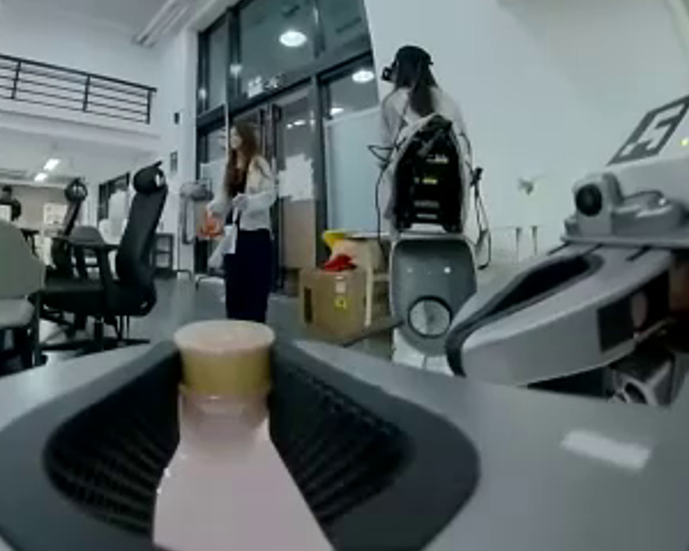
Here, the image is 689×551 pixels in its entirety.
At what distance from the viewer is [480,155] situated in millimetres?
2516

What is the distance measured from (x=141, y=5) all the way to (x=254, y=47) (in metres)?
2.71

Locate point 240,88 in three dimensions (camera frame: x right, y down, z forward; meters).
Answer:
(-1.417, -2.722, 4.449)

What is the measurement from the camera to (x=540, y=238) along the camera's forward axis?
2243mm

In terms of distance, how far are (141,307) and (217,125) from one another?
4.02m

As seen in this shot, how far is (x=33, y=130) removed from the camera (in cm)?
340.7

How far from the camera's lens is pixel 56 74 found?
3620 mm

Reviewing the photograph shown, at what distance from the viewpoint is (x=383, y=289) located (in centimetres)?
278.7

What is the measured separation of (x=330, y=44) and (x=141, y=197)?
3.14 meters

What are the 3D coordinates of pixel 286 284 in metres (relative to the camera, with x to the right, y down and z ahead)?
(-0.683, 0.124, 4.287)

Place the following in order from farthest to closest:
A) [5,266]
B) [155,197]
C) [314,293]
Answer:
1. [314,293]
2. [155,197]
3. [5,266]

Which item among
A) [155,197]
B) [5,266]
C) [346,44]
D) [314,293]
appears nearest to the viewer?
[5,266]

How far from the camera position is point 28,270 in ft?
2.82

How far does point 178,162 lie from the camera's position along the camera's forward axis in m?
4.70

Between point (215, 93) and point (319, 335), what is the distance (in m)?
4.28

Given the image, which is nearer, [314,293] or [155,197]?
[155,197]

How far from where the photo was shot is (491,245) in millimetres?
2394

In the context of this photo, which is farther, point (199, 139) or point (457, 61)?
point (199, 139)

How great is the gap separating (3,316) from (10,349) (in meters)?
0.81

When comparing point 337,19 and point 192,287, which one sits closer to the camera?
point 337,19

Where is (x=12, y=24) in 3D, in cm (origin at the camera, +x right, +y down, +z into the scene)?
(-524.8, -393.0, 293.0)

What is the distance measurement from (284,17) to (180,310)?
4.00m

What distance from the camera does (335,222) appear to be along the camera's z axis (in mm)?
3861
